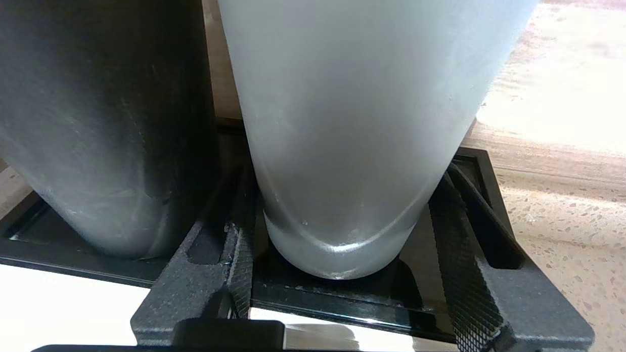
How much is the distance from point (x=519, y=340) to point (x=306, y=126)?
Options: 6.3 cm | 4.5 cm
6.3 cm
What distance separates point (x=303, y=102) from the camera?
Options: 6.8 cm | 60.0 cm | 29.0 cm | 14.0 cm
6.8 cm
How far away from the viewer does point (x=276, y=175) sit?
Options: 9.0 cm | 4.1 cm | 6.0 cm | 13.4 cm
9.0 cm
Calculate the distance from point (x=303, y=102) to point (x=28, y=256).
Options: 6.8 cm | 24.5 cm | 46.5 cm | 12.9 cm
12.9 cm
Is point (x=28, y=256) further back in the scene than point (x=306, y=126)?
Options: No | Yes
Yes
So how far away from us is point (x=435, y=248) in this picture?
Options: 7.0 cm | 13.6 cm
13.6 cm
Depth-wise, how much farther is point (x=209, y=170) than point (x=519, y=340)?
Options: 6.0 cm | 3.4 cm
6.0 cm
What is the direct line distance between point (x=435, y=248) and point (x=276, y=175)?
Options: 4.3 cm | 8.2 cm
8.2 cm
